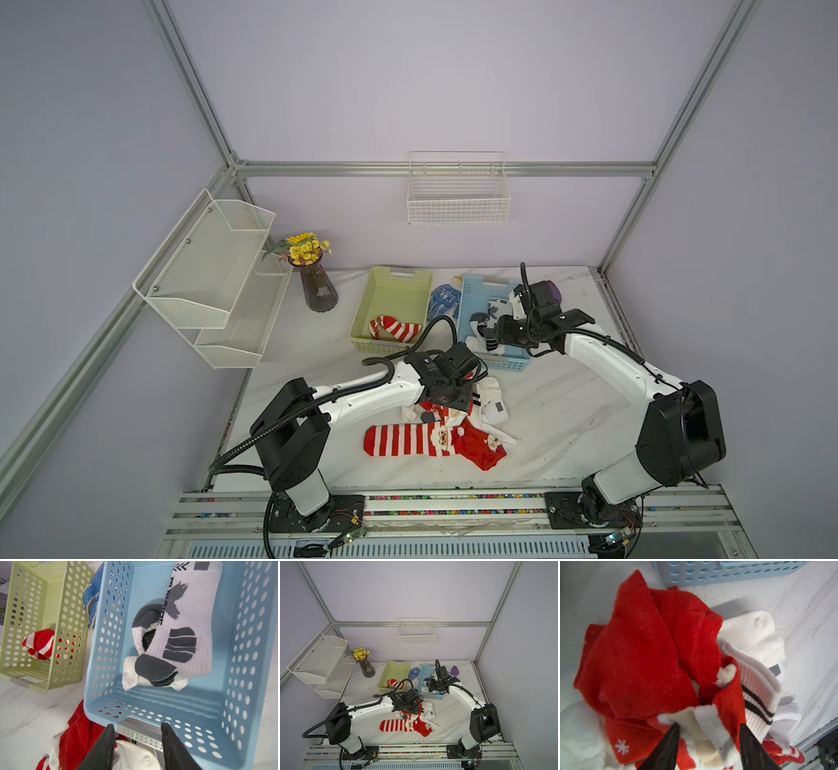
1. Is the pointing axis of your fingers within 2 inches of the red sock at (641, 655)? Answer yes or no.
no
2. Work out how far the red sock at (641, 655) is from the camera's viewpoint. Give it in inches.
3.1 inches
3. Sideways and up-down adjustment to point the claw at the blue basket at (727, 572), in inches?
0.7 inches to the right, 4.5 inches up
4. Determine the axial distance between the fingertips and the blue basket at (727, 572). Give it in inches.
3.9 inches
